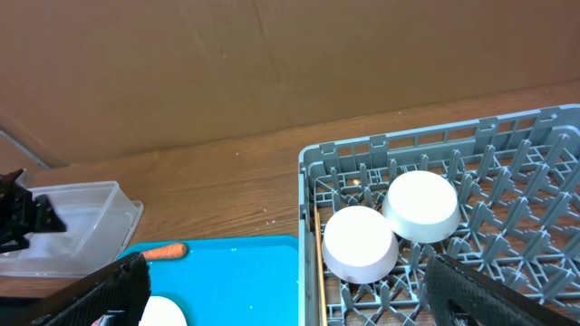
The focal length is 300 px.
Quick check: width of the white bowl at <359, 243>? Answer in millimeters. 107 mm
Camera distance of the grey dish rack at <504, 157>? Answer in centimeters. 54.9 cm
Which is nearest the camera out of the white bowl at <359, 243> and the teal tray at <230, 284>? The white bowl
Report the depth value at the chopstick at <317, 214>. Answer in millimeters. 560 mm
